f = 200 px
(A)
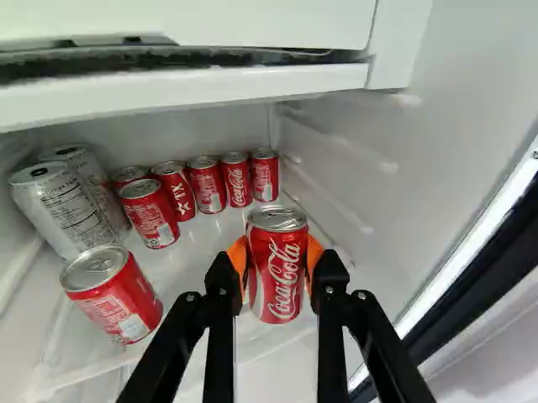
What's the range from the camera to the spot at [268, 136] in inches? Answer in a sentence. The picture puts the spot at [268, 136] at a depth of 16.9 inches.
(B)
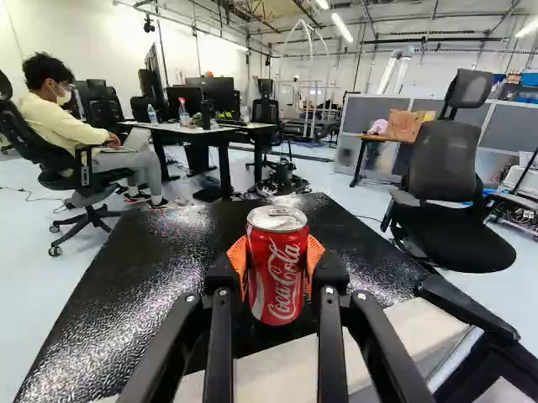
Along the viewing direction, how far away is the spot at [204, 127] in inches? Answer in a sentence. The range from the camera to the spot at [204, 127] is 70.5 inches.
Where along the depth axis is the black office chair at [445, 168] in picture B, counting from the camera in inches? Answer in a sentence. The picture puts the black office chair at [445, 168] in picture B at a depth of 45.6 inches.
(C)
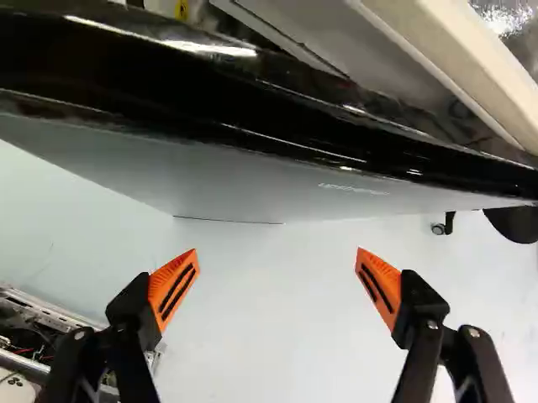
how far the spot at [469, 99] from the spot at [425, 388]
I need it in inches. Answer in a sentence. A straight line from the spot at [469, 99] to the spot at [425, 388] would be 8.8 inches long.
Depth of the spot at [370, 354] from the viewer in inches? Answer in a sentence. The distance between the lens and the spot at [370, 354] is 41.5 inches.
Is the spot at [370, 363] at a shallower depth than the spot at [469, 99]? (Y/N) N
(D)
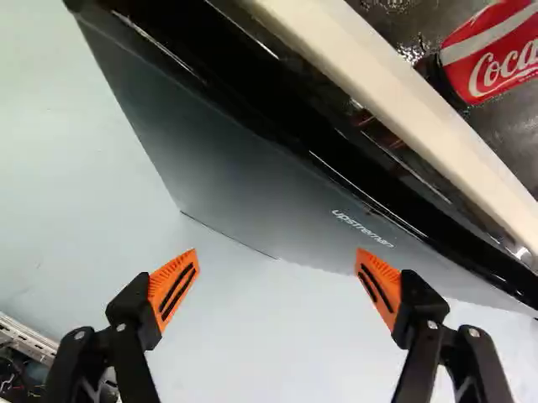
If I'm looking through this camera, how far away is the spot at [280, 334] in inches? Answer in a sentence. The scene depth at the spot at [280, 334] is 34.8 inches.
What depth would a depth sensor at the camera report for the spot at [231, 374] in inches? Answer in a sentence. The spot at [231, 374] lies at roughly 31.1 inches from the camera.
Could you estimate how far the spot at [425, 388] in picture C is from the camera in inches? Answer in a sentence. Relative to the camera, the spot at [425, 388] in picture C sits at a depth of 3.1 inches.
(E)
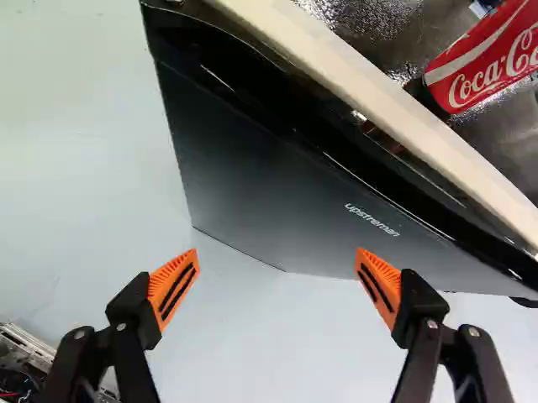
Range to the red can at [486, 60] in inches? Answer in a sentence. The red can at [486, 60] lies at roughly 6.1 inches from the camera.
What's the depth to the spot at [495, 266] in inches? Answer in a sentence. In camera coordinates, the spot at [495, 266] has a depth of 8.2 inches.
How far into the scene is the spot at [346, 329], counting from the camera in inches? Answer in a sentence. The scene depth at the spot at [346, 329] is 38.5 inches.
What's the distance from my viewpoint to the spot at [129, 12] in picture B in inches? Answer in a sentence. The spot at [129, 12] in picture B appears at a camera distance of 191.6 inches.
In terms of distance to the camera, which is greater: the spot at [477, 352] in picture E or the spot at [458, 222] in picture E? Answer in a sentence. Of the spot at [477, 352] in picture E and the spot at [458, 222] in picture E, the one farther from the camera is the spot at [458, 222] in picture E.
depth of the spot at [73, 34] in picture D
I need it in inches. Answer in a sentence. The spot at [73, 34] in picture D is at a depth of 29.6 inches.
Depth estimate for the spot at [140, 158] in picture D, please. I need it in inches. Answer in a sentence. The z-distance from the camera to the spot at [140, 158] in picture D is 30.9 inches.
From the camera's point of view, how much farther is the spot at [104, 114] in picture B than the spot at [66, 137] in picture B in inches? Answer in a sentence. The difference in camera distance, the spot at [104, 114] in picture B minus the spot at [66, 137] in picture B, is 47.0 inches.
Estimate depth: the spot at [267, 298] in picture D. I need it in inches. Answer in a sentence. Judging by eye, the spot at [267, 298] in picture D is 35.0 inches from the camera.
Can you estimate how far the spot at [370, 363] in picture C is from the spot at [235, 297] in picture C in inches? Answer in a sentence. The estimated distance from the spot at [370, 363] in picture C to the spot at [235, 297] in picture C is 32.5 inches.
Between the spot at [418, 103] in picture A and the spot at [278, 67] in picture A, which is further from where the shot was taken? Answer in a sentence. Comparing the spot at [418, 103] in picture A and the spot at [278, 67] in picture A, the more distant object is the spot at [418, 103] in picture A.
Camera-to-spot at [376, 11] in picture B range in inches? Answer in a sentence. The spot at [376, 11] in picture B has a depth from the camera of 220.4 inches.
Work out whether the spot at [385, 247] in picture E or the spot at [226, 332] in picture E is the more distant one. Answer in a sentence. Comparing the spot at [385, 247] in picture E with the spot at [226, 332] in picture E, the object at greater depth is the spot at [226, 332] in picture E.
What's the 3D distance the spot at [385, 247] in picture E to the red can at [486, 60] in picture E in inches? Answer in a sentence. The 3D distance between the spot at [385, 247] in picture E and the red can at [486, 60] in picture E comes to 8.1 inches.
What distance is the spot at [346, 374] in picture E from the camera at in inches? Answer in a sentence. The camera is separated from the spot at [346, 374] in picture E by 36.4 inches.
